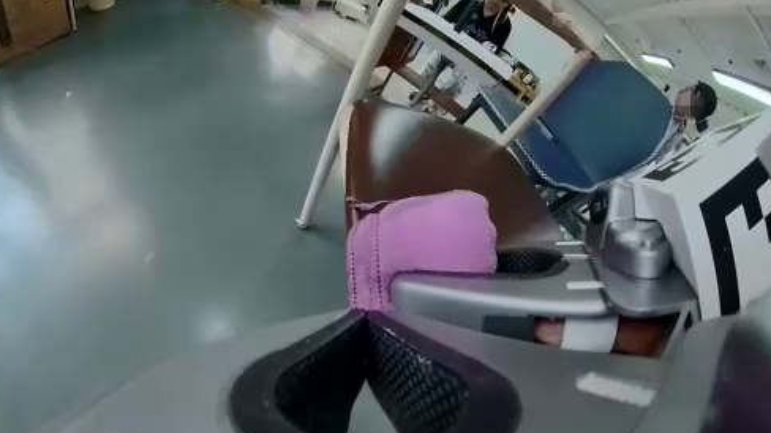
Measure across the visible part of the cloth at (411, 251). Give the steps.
Real size: about 8.8 cm
Edges: (348, 262), (494, 238)
Size in the image = sqrt((494 - 348)^2 + (262 - 238)^2) = 148 px
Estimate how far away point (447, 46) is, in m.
0.917
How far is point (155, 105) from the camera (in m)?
0.681
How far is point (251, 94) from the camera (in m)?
0.891
